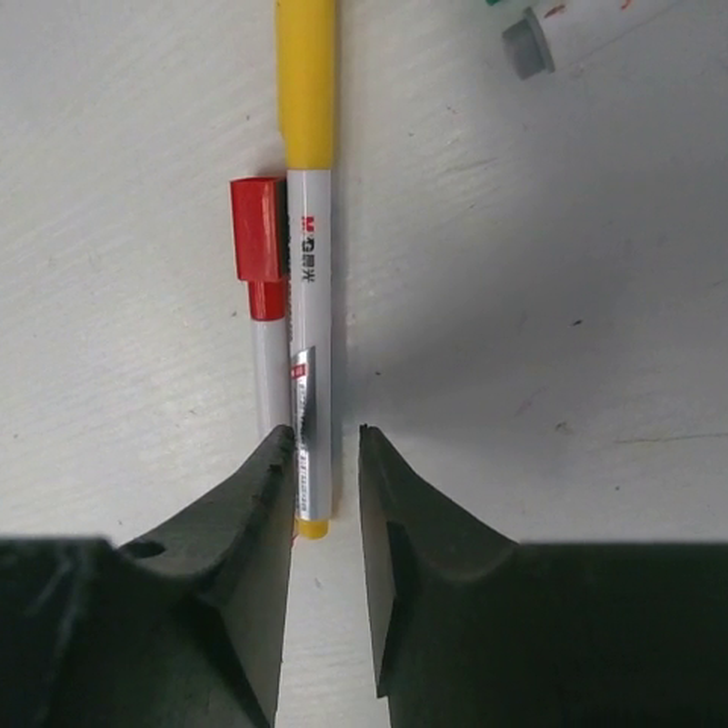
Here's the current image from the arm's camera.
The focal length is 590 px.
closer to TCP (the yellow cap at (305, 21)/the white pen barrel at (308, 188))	The white pen barrel
